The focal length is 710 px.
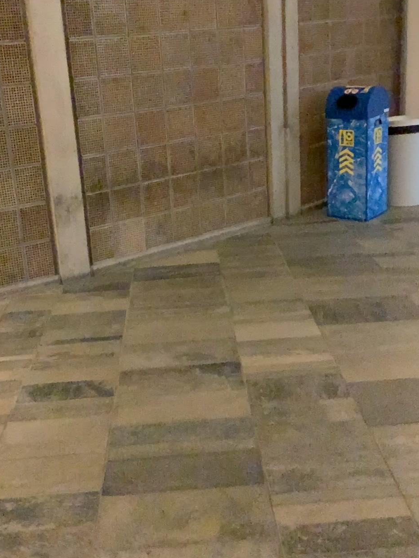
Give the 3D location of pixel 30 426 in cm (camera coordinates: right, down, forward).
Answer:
(-76, 62, 308)

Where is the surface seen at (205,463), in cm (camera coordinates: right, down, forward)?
(-2, 69, 276)

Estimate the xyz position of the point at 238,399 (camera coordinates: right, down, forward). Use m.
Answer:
(0.13, 0.53, 3.19)

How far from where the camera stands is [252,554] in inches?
90.7

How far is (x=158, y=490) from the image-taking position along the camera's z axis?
2.63 m

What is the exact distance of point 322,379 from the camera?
3310mm

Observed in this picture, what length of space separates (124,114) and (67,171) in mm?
583

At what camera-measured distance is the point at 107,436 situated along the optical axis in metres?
2.98

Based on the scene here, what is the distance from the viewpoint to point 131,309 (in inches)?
167

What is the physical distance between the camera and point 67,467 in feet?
9.16

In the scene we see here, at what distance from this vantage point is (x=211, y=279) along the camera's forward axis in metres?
4.63

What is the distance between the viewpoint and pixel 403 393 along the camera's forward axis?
3147mm

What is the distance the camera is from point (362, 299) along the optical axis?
4182mm

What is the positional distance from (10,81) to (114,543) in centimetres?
291

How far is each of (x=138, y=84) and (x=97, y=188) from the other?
2.51 ft

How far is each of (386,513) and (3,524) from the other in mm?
1288
